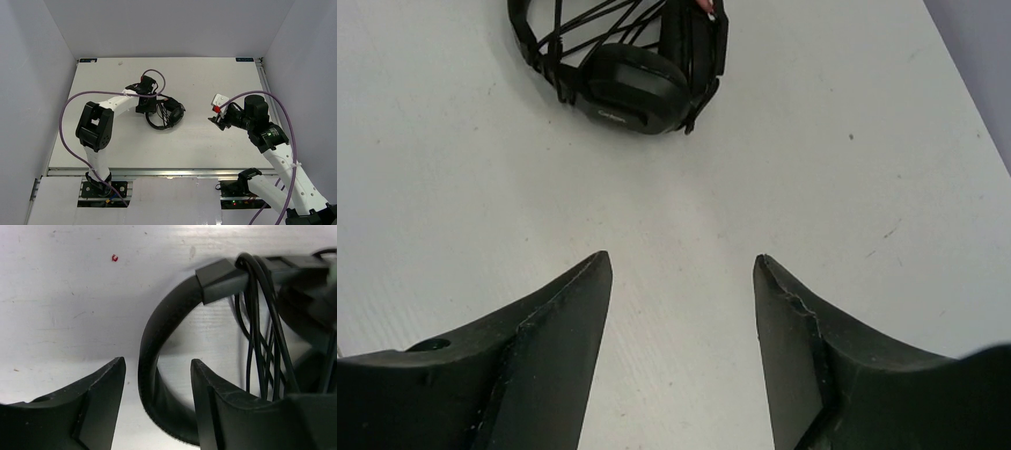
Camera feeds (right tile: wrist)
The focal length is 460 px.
<question>Is the headphones near 626,23 left or right of the gripper, and by how much?
(A) 0.065 meters to the left (B) 0.065 meters to the right</question>
<answer>(A)</answer>
<question>From the fingertips, how far forward (along the gripper axis) is the headphones near 626,23?
(A) 0.321 meters (B) 0.700 meters (C) 1.528 meters</question>
<answer>(A)</answer>
